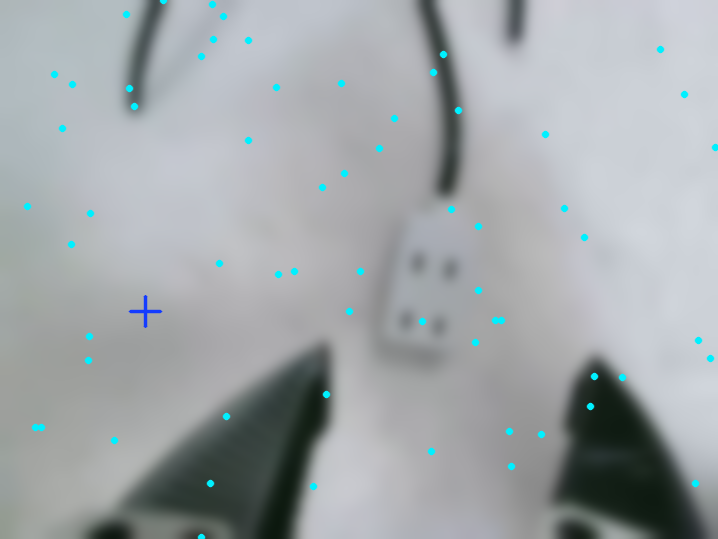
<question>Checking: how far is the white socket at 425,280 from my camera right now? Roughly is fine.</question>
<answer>187 mm</answer>
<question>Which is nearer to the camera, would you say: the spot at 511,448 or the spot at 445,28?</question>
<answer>The spot at 445,28</answer>
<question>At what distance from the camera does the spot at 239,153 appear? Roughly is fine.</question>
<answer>176 mm</answer>
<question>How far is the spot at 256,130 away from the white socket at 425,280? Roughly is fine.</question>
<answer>80 mm</answer>
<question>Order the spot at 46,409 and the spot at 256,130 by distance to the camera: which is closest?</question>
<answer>The spot at 256,130</answer>
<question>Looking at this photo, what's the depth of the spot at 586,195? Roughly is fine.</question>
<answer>176 mm</answer>
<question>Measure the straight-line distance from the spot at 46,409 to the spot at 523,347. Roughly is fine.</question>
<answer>190 mm</answer>
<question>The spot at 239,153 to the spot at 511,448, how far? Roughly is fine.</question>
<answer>152 mm</answer>
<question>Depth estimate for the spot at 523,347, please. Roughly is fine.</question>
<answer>192 mm</answer>
